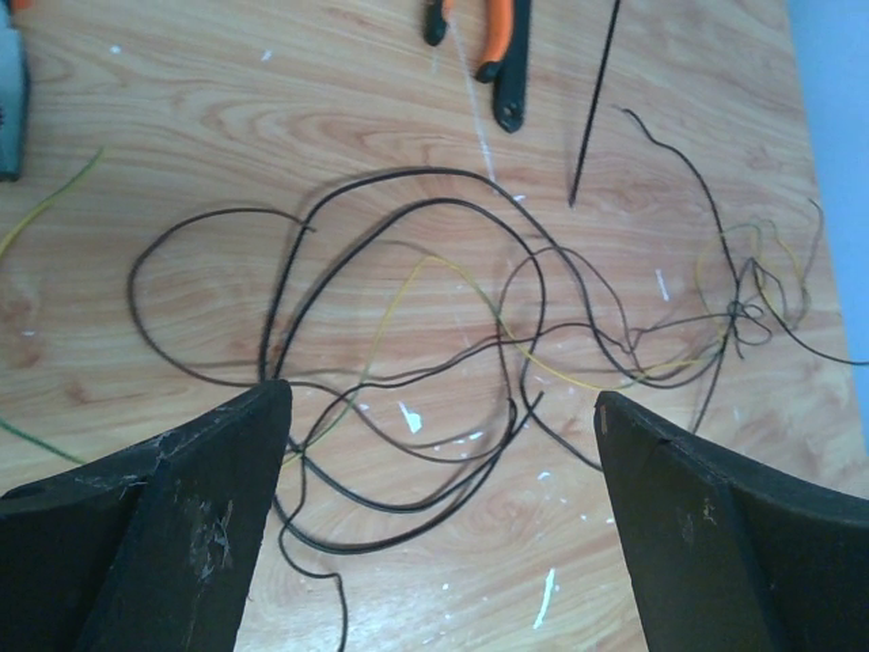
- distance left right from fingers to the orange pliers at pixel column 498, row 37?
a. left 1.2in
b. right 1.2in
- b
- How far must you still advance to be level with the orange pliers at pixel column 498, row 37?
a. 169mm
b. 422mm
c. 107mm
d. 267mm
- d
